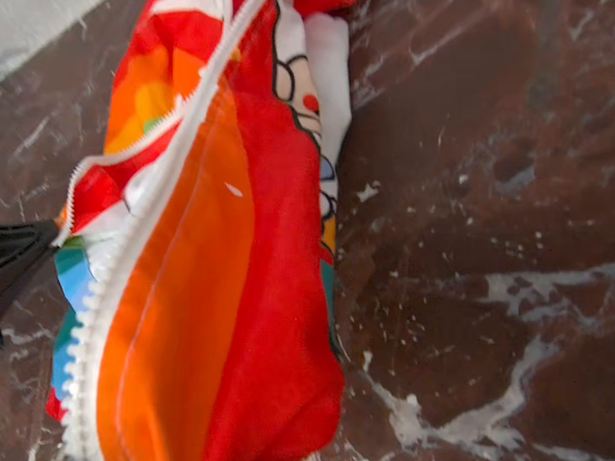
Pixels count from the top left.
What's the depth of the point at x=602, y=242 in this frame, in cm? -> It's 25 centimetres away.
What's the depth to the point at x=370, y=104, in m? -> That's 0.33 metres.
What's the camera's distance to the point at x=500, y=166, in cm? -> It's 28 centimetres away.
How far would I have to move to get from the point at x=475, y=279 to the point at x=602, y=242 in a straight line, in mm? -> They're about 51 millimetres apart.
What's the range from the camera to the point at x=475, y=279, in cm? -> Maybe 26 centimetres.
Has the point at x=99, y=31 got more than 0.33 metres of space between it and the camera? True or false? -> True
